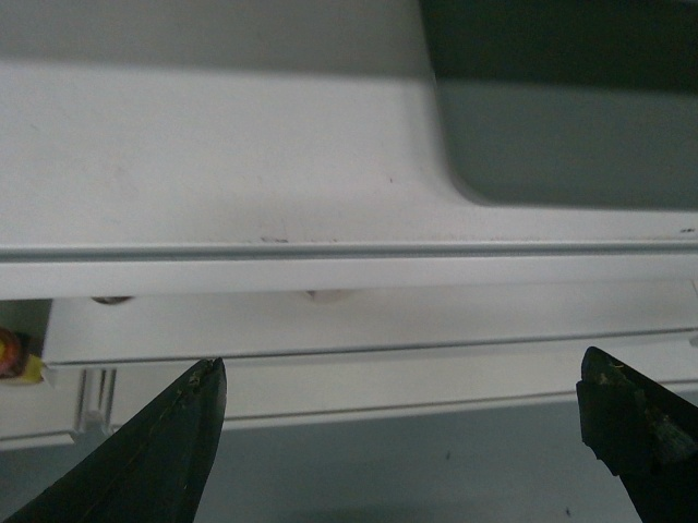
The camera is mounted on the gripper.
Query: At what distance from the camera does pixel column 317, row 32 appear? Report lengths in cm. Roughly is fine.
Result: Pixel column 317, row 32 lies at roughly 33 cm from the camera.
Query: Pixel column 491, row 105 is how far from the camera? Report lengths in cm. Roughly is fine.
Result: Seen from the camera, pixel column 491, row 105 lies at a depth of 31 cm.
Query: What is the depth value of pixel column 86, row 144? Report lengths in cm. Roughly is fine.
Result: Pixel column 86, row 144 appears at a camera distance of 27 cm.
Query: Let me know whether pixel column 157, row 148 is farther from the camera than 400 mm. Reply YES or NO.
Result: NO
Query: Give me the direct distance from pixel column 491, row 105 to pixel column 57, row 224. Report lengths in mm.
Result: Pixel column 491, row 105 and pixel column 57, row 224 are 285 mm apart.
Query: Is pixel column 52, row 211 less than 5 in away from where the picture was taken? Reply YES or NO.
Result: NO
